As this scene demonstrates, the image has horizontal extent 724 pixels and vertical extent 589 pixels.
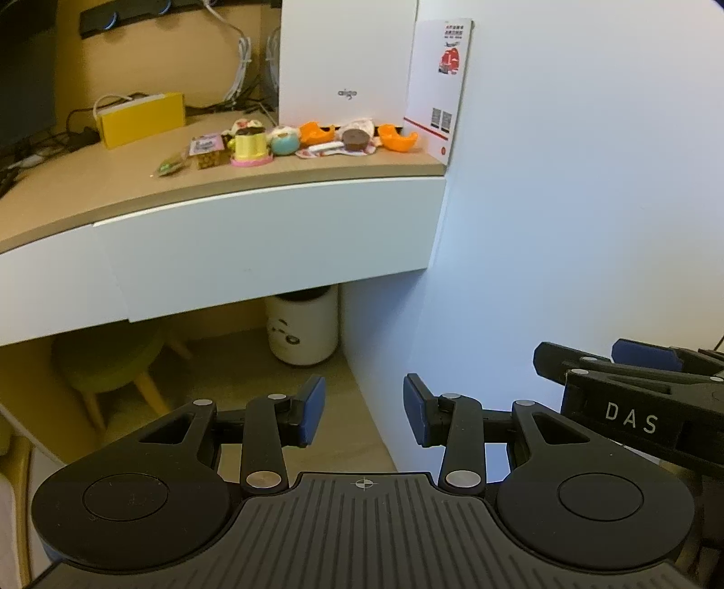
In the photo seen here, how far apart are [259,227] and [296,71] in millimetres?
244

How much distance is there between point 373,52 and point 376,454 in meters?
0.96

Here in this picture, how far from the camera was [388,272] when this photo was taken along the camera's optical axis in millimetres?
523

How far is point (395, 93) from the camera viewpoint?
46.9 cm

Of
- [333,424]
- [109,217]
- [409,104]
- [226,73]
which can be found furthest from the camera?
[333,424]

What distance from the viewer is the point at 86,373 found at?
0.65 meters

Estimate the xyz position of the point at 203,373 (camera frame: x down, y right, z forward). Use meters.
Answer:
(0.243, -0.547, 1.059)

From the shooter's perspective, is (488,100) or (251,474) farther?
(488,100)

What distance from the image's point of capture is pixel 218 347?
3.759ft

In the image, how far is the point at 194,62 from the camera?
61.2 centimetres

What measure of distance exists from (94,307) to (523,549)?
1.731ft

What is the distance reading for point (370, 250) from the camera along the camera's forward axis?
0.48 m

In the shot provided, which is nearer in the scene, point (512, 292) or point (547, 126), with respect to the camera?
point (547, 126)

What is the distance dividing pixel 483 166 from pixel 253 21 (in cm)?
70.5

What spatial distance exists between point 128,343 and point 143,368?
3.10 inches

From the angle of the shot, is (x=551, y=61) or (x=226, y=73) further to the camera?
(x=226, y=73)

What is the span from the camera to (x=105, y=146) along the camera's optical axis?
0.49 meters

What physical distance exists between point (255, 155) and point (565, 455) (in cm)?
42.6

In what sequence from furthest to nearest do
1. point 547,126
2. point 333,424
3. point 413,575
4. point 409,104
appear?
point 333,424 > point 409,104 > point 547,126 > point 413,575

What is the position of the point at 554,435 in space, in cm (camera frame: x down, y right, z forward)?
(3.6, 5.2, 7.7)

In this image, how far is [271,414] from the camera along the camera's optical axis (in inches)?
3.47

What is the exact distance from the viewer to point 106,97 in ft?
1.82

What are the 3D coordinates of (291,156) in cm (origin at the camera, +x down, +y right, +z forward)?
(-19.2, -9.4, 41.2)
